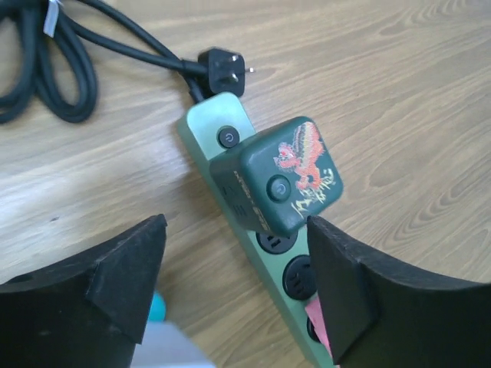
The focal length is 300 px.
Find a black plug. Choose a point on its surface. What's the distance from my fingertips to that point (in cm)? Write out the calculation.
Where the fingertips would meet: at (235, 221), depth ≈ 14.9 cm
Black plug: at (225, 65), depth ≈ 22.3 cm
Ahead = object depth - fingertip depth = 22.3 - 14.9 = 7.4 cm
Right of the fingertips ≈ -1.0 cm
Down from the fingertips ≈ -10.8 cm
Distance = √(ahead² + right² + down²) = √(7.4² + (-1.0)² + (-10.8)²) = 13.1 cm
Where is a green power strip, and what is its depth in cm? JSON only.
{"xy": [198, 128], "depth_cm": 21.0}
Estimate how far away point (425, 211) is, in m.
0.347
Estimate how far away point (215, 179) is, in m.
0.204
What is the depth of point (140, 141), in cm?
22.1
